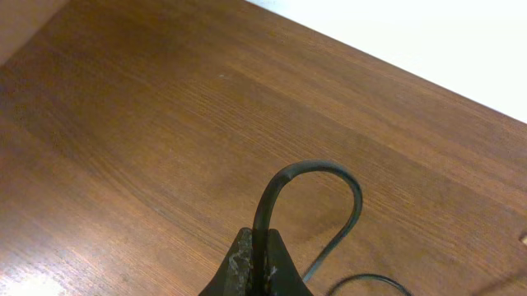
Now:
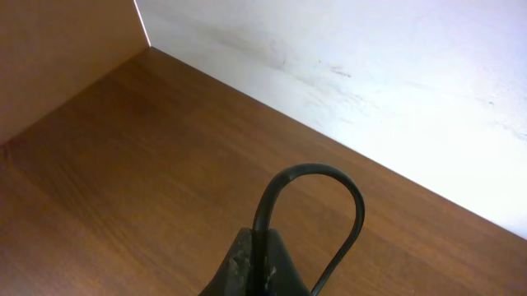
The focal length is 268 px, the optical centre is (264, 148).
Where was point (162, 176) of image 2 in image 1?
[158, 109]
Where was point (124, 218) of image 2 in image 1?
[122, 158]
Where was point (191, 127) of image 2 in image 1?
[185, 48]
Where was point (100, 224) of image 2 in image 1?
[98, 167]
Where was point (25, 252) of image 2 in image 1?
[28, 198]
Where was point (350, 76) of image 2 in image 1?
out of view
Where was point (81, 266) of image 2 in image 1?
[85, 210]
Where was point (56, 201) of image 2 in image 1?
[48, 144]
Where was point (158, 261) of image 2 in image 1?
[164, 202]
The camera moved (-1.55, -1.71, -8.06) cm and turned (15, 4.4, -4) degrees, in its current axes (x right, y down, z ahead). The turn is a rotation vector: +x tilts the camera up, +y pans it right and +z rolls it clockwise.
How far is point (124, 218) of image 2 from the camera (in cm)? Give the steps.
In image 1: (122, 158)
Lens distortion: small
With the camera's turn undone = (122, 158) rotated by (-15, -4.4, 4) degrees = (85, 221)
Disparity in x = 85 - 124 = -39 px
Pixels from centre = 85 - 264 = -179 px
Depth = (focal length · move right - pixels from centre · move ahead) / disparity = (268 · (-1.55) - (-179) · (-8.06)) / (-39) = (-415.4 - 1442.74) / (-39) = -1858.14 / (-39) = 47.6 cm
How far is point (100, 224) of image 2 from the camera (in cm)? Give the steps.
In image 1: (98, 167)
Lens distortion: small
With the camera's turn undone = (98, 167) rotated by (-15, -4.4, 4) degrees = (55, 230)
Disparity in x = 55 - 100 = -45 px
Pixels from centre = 55 - 264 = -209 px
Depth = (focal length · move right - pixels from centre · move ahead) / disparity = (268 · (-1.55) - (-209) · (-8.06)) / (-45) = (-415.4 - 1684.54) / (-45) = -2099.94 / (-45) = 46.7 cm
